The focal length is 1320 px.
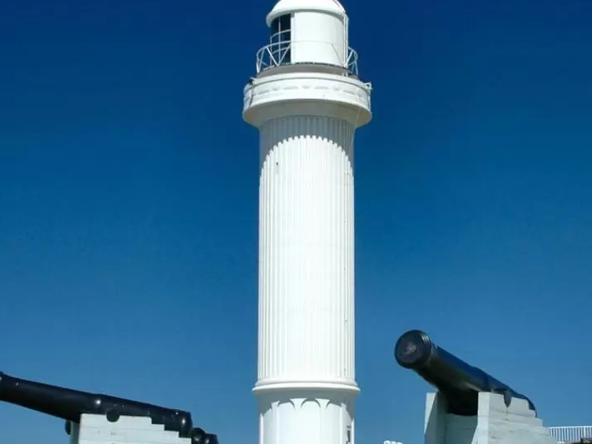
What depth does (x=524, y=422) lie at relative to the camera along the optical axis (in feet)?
84.7

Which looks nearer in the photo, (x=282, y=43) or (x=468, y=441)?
(x=468, y=441)

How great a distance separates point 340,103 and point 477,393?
7451 millimetres

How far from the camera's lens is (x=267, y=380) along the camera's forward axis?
92.2 feet

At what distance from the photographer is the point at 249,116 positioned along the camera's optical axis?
29.4 m

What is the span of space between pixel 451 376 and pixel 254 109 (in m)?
8.13

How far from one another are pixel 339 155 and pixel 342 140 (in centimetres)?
36

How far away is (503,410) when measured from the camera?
2484 cm

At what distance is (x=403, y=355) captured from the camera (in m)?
23.8

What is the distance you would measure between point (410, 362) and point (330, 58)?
8.36m

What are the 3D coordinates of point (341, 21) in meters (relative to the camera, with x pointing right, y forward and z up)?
(1.02, 29.67, 4.49)

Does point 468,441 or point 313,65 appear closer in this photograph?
point 468,441

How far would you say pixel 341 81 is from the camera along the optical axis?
94.2 ft

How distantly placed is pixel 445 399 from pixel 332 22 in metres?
9.22

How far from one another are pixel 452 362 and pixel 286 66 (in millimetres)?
8255

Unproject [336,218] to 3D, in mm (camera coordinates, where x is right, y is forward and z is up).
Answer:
(880, 28747, 72)

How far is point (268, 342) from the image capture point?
28343 millimetres

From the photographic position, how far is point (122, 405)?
87.5 ft

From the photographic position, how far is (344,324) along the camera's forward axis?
93.3ft

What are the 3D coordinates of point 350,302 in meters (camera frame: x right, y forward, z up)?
(1.19, 28.76, -1.76)
